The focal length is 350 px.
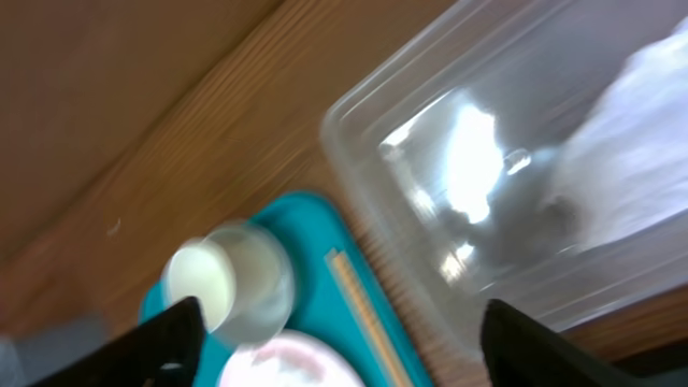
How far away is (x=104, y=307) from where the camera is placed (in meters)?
0.492

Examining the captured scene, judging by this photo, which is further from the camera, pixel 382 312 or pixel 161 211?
pixel 161 211

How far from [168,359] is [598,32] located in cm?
33.7

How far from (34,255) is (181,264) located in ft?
1.438

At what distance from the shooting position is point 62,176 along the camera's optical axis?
1.502 feet

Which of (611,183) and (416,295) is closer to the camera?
(611,183)

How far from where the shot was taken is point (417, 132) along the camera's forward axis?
31.4 cm

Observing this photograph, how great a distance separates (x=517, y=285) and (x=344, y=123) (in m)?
0.192

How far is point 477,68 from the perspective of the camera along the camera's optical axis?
295 mm

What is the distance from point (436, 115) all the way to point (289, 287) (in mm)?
218

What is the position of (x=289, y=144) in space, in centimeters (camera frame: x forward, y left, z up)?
(37.2, 5.5, 5.1)

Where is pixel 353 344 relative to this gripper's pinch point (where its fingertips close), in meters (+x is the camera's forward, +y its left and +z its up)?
(0.244, -0.012, -0.113)

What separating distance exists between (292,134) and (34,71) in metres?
0.235

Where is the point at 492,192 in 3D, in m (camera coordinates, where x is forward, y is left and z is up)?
(0.289, -0.126, -0.001)

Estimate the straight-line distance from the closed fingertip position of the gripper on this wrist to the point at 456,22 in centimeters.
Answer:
19.4

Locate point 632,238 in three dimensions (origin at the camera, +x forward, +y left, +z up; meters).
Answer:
(0.246, -0.208, -0.033)

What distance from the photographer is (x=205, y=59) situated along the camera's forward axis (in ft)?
1.307

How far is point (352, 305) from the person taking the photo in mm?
337

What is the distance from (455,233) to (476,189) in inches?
1.65

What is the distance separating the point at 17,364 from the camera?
406 millimetres

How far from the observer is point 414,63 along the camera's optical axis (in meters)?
0.236

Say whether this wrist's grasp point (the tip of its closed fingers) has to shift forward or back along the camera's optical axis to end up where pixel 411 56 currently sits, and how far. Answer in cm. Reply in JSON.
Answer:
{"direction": "forward", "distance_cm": 12.3}

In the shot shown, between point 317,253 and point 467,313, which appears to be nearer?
point 467,313

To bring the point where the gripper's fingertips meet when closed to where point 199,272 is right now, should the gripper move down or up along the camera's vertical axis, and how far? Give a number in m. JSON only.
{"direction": "down", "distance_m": 0.035}

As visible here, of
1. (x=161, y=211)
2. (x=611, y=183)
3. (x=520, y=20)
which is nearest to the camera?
(x=611, y=183)

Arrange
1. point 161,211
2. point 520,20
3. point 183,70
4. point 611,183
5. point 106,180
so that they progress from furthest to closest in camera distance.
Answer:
point 106,180 > point 161,211 > point 183,70 > point 520,20 > point 611,183

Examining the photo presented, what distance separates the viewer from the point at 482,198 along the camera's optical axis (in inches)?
11.51
